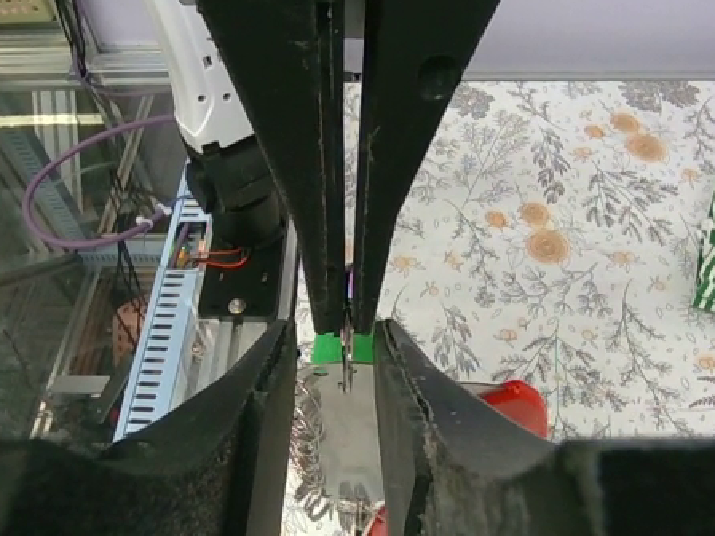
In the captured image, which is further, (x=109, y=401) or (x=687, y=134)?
(x=687, y=134)

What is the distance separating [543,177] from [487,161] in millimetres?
59

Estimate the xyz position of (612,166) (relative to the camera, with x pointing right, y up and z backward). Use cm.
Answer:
(26.3, 10.5, -65.0)

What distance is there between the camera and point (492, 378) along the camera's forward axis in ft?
1.691

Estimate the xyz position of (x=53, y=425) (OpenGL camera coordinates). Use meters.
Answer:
(-0.245, -0.127, -0.496)

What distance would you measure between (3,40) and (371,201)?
88.4 cm

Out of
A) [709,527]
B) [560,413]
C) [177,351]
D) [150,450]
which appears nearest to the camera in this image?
[709,527]

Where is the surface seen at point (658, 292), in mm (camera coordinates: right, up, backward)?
(267, -22, -560)

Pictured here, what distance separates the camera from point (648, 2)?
72.1 centimetres

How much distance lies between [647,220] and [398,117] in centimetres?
56.4

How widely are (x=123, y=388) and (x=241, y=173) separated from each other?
0.205 meters

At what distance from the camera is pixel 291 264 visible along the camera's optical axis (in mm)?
583

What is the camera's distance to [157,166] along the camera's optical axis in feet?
2.203

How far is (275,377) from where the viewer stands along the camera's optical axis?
108 millimetres

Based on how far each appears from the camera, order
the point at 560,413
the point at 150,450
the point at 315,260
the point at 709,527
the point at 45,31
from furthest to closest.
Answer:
the point at 45,31 → the point at 560,413 → the point at 315,260 → the point at 150,450 → the point at 709,527

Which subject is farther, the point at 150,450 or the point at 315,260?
the point at 315,260

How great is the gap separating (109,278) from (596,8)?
24.38 inches

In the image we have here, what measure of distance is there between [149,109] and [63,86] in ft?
0.400

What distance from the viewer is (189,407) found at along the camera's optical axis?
9.2cm

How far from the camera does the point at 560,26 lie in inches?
29.43

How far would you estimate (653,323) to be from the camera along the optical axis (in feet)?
1.781

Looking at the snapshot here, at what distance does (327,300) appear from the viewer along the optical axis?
0.501ft

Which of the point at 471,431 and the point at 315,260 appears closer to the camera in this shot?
the point at 471,431
